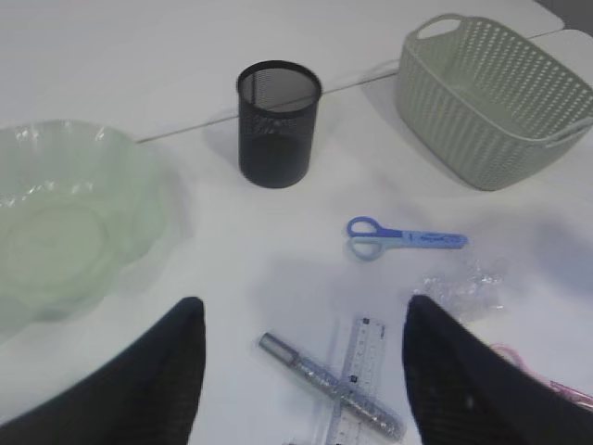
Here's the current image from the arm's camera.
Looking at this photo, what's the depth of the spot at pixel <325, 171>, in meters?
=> ~0.516 m
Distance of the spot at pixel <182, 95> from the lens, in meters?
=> ~0.574 m
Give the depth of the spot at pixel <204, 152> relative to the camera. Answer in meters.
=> ~0.518 m
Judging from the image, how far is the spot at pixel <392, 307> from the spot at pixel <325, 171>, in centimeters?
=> ~17.4 cm
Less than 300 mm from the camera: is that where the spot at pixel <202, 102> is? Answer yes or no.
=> no
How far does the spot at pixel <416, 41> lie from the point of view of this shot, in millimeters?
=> ~549 mm
